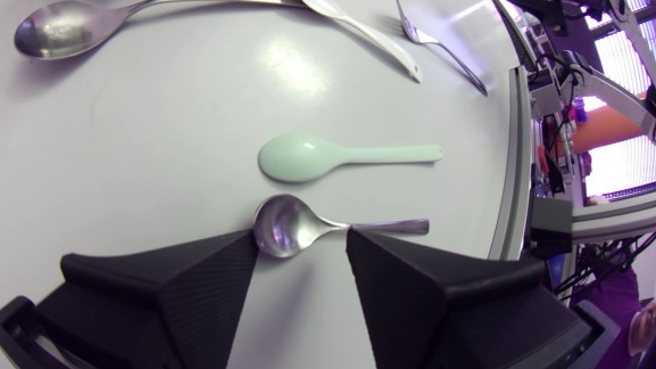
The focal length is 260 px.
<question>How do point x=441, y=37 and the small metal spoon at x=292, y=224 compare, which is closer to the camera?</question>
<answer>The small metal spoon at x=292, y=224</answer>
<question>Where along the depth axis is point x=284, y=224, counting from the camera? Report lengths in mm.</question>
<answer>106 mm</answer>
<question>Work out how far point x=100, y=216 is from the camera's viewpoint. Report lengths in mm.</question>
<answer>78 mm</answer>
